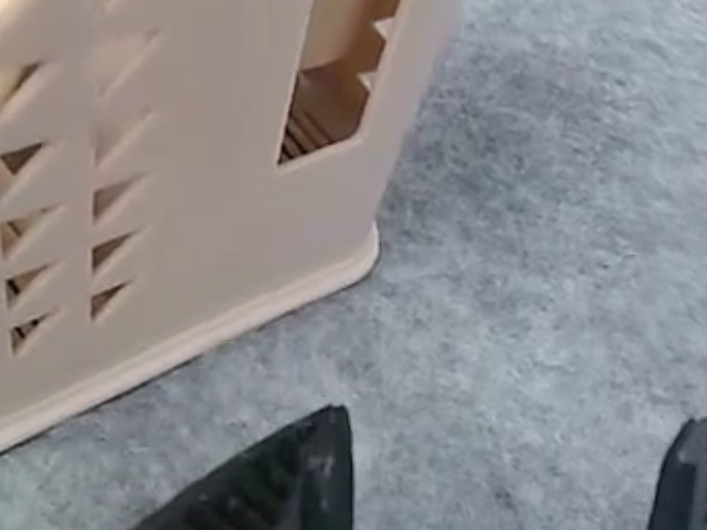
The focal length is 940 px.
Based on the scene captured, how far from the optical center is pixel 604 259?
0.252 meters

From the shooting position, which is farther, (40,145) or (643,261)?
(643,261)

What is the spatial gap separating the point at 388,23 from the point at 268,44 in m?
0.034

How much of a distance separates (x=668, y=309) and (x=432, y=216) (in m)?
0.067

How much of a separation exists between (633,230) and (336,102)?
0.105m

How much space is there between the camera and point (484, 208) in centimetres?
25.7

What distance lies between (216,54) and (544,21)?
7.11 inches

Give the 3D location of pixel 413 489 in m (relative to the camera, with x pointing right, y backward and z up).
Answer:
(0.013, -0.209, -0.050)

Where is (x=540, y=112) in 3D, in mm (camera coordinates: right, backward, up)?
(56, -282, 46)

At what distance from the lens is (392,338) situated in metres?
0.229

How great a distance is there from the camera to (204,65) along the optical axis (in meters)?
0.156

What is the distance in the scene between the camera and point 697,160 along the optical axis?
0.919 ft

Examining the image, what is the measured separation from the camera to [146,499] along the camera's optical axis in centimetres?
20.0

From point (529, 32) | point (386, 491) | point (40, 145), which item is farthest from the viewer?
point (529, 32)

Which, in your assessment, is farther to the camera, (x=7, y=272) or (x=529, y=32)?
(x=529, y=32)

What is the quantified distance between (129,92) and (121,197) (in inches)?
1.05

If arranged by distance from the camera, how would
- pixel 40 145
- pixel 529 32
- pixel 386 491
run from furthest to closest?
1. pixel 529 32
2. pixel 386 491
3. pixel 40 145

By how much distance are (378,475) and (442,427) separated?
0.76 inches

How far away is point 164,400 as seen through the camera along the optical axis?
21.3cm

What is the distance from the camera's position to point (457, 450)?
8.50 inches

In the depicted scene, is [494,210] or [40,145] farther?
[494,210]

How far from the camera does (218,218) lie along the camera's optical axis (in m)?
0.192

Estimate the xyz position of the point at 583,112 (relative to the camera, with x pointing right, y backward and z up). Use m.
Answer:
(0.071, -0.285, 0.047)
